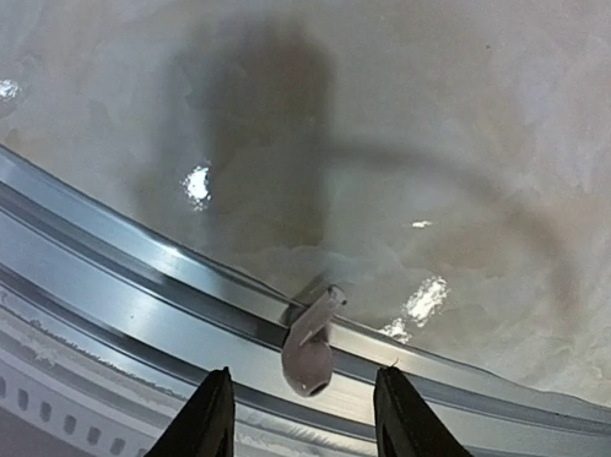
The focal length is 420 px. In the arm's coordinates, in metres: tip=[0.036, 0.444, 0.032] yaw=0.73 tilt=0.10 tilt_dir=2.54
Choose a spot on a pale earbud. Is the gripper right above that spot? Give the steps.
Pale earbud: at (306, 355)
Where the gripper would land: (304, 353)
Gap right in the image ~ 0.000 m
Gap up in the image ~ -0.001 m
Image right, in the arm's axes = (cos(yaw), sin(yaw)) = (cos(0.73), sin(0.73)) = (0.745, 0.667)
Image up, in the arm's axes = (-sin(yaw), cos(yaw)) = (-0.667, 0.745)
Move = gap right * image right + gap up * image up = 0.000 * (0.745, 0.667) + (-0.001) * (-0.667, 0.745) = (0.001, -0.001) m
New position = tip + move = (0.036, 0.444) + (0.001, -0.001) = (0.037, 0.443) m
Length of the move = sqrt(0.001**2 + (-0.001)**2) = 0.001 m
Lined up (within 0.02 m)? 0.001 < 0.02, so yes
